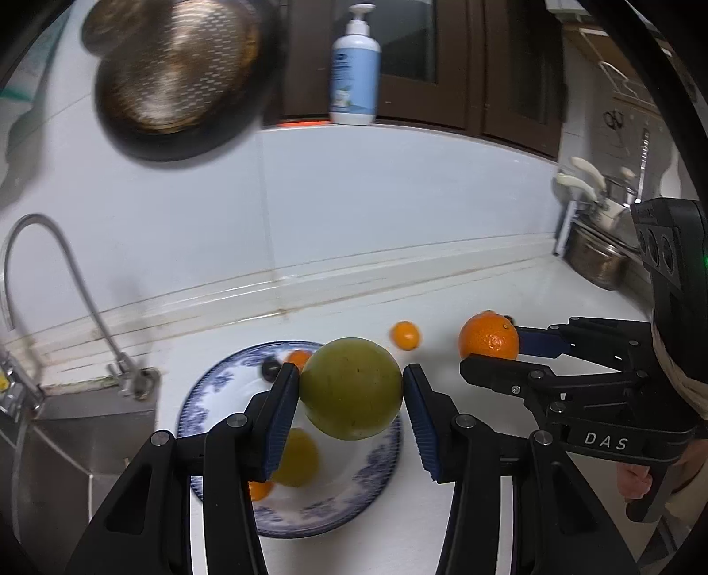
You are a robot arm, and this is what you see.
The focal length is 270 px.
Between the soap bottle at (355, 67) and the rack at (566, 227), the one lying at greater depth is the rack.
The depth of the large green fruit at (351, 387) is 10.2 centimetres.
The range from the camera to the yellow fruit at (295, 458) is 17.6 centimetres.
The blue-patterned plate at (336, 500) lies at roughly 17.3 centimetres from the camera.
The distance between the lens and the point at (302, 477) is 17.3 centimetres.
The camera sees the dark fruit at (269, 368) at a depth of 26.8 centimetres.
